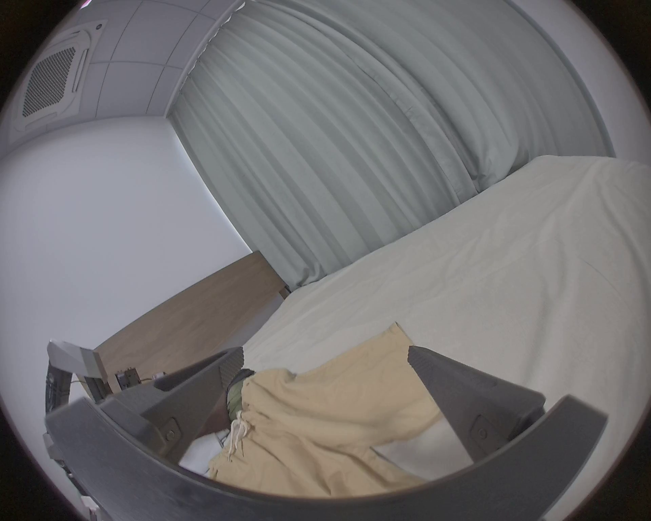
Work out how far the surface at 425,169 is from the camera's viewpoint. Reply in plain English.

The surface at 425,169 is at a depth of 82.5 centimetres.

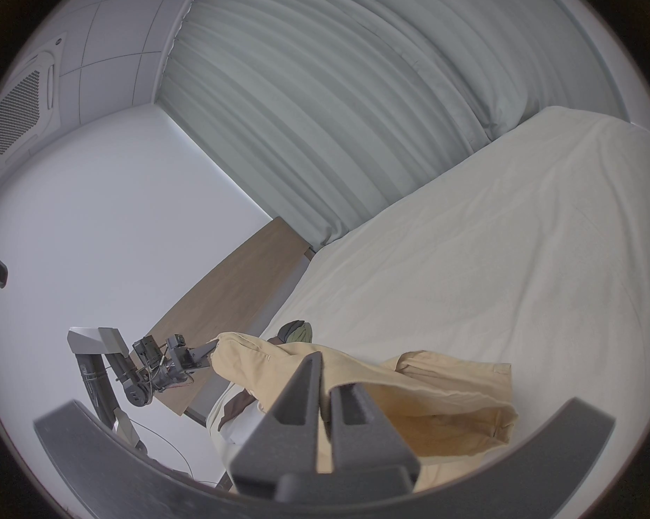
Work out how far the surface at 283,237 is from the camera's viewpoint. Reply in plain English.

The surface at 283,237 is at a depth of 149.0 centimetres.

